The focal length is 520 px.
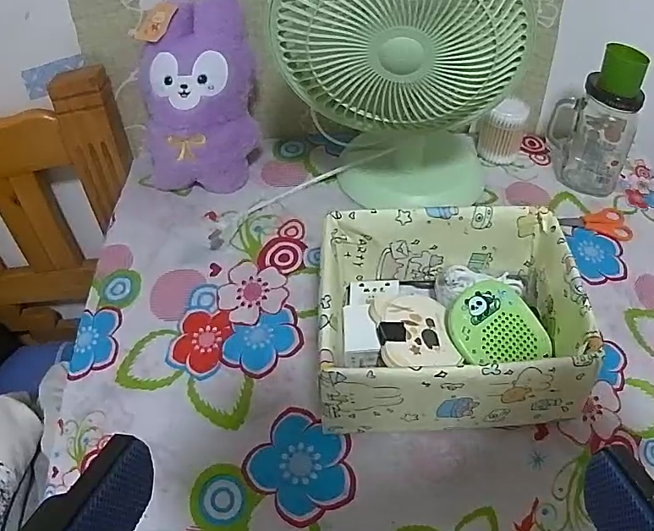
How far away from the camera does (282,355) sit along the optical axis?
1.451 ft

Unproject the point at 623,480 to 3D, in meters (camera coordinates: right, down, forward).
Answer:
(0.057, 0.042, 0.083)

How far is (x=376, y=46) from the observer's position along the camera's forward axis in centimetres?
37.2

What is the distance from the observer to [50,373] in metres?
0.628

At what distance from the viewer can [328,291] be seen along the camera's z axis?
364 millimetres

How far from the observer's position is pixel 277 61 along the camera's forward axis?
0.425 meters

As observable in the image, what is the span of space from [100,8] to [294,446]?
52.2cm

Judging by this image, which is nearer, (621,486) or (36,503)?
(621,486)

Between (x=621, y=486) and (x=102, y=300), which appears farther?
(x=102, y=300)

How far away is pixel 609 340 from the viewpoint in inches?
17.06

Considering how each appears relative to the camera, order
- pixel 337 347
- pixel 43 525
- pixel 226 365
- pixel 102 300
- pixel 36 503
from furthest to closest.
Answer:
pixel 36 503 > pixel 102 300 > pixel 226 365 > pixel 337 347 > pixel 43 525

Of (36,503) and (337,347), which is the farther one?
(36,503)

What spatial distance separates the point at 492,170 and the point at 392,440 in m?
0.372

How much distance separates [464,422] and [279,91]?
1.477ft

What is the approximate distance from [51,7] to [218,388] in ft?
1.595

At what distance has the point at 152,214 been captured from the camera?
577 millimetres

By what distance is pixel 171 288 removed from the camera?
500 mm

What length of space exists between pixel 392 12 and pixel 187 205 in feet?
1.103

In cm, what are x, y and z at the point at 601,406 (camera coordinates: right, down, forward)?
(23.5, 12.0, 38.8)

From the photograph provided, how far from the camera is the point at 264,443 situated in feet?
1.270

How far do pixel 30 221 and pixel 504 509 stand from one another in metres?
0.719

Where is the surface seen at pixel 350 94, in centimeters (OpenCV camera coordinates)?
(1.8, -14.2, 41.5)

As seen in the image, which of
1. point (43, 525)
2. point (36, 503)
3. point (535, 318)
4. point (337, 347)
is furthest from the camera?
point (36, 503)
